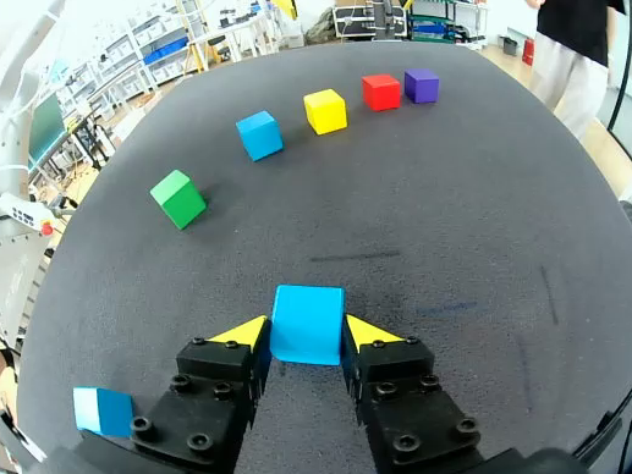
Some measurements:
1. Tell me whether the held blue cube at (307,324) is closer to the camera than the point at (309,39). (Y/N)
Y
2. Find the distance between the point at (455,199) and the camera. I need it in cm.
Roughly 16.2 centimetres
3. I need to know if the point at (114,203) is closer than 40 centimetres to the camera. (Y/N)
Y
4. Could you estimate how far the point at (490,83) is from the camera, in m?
Roughly 0.265 metres
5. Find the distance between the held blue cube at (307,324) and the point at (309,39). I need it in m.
Roughly 4.232 metres
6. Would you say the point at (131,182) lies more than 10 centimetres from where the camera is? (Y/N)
Y
